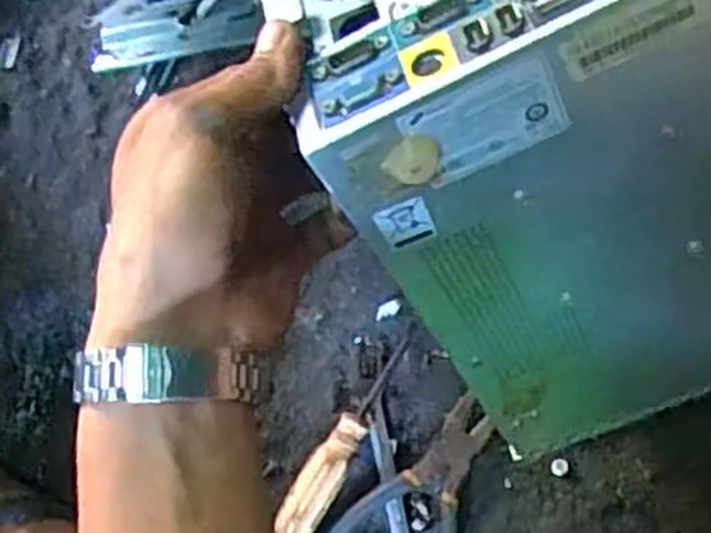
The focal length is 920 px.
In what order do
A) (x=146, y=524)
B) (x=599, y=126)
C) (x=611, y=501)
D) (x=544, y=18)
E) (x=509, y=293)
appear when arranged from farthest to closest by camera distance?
(x=611, y=501) → (x=509, y=293) → (x=599, y=126) → (x=544, y=18) → (x=146, y=524)

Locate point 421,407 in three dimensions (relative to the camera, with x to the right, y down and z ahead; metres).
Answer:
(0.046, 0.097, 0.626)

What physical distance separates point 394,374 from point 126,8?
1.037 ft

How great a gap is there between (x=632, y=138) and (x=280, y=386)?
1.157ft

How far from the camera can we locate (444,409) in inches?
24.56

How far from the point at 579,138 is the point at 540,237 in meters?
0.053

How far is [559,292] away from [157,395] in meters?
0.200

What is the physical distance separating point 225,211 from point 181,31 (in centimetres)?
35.7

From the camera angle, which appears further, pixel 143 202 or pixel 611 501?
pixel 611 501

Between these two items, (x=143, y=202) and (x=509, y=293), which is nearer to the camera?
(x=143, y=202)

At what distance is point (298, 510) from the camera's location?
1.978 ft

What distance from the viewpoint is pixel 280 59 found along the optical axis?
13.06 inches

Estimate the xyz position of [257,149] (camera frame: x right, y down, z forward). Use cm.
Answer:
(-3.4, -4.1, 32.5)

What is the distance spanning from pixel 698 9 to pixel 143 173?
189 mm

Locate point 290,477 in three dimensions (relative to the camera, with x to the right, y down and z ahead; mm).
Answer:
(-45, 147, 634)

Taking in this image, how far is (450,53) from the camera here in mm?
316

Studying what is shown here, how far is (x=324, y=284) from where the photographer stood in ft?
2.117

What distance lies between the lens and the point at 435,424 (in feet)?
2.045

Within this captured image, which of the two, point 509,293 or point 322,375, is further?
point 322,375

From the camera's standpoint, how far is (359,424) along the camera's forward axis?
2.027 feet

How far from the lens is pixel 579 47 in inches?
12.22

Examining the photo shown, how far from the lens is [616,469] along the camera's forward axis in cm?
59.7

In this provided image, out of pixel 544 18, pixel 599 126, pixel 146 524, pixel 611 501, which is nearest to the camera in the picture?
pixel 146 524
